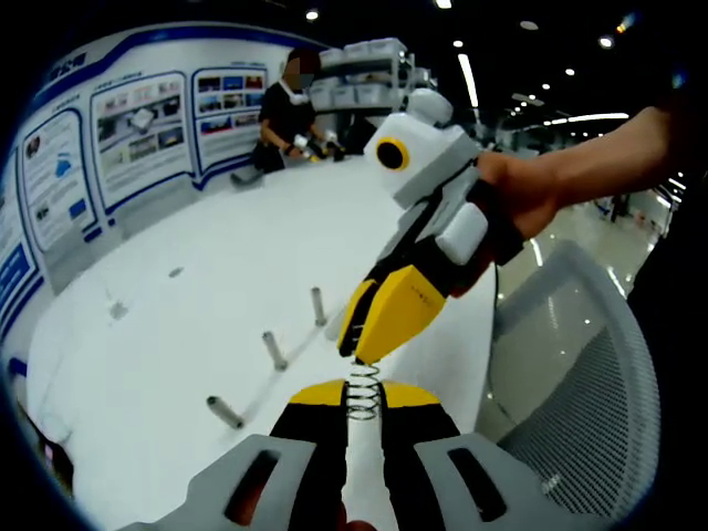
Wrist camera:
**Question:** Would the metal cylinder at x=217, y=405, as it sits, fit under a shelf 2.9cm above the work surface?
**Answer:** No

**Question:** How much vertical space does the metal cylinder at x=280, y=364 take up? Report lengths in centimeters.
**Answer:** 5.7

